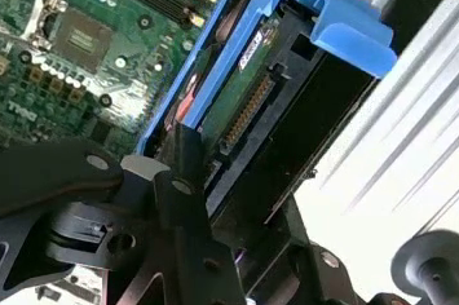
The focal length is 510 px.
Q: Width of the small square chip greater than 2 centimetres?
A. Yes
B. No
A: A. Yes
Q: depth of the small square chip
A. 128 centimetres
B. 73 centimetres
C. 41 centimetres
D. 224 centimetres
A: C. 41 centimetres
